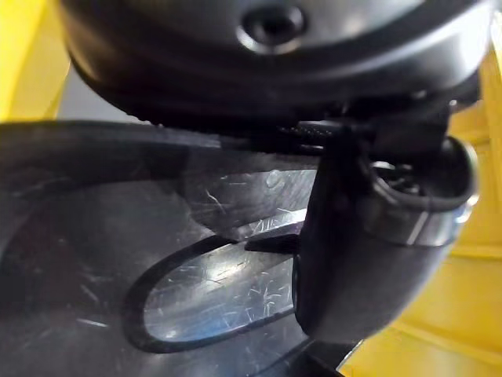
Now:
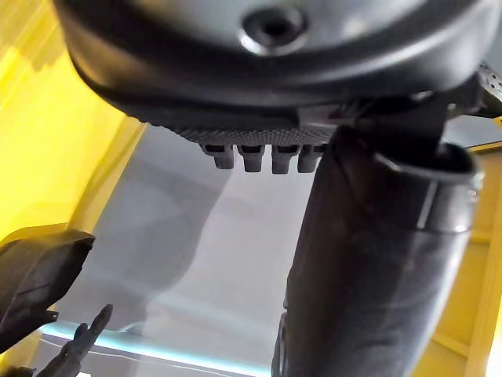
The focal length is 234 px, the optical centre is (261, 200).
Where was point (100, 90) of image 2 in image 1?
on the gripper
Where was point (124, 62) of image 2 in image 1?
moved
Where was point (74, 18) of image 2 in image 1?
on the gripper
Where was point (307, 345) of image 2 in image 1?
on the gripper
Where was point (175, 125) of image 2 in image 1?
on the gripper
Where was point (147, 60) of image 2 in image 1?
on the gripper
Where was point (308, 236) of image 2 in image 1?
on the gripper
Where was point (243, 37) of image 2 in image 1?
moved
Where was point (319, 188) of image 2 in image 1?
on the gripper
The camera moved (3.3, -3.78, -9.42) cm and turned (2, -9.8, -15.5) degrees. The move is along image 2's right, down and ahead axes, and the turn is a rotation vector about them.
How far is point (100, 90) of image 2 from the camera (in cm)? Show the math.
Match in image 1: it moves with the camera, so can't triangulate
Depth by eye ~ 5.4 cm
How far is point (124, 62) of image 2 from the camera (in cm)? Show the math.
Match in image 1: it moved, so can't triangulate
Depth by eye ~ 4.7 cm
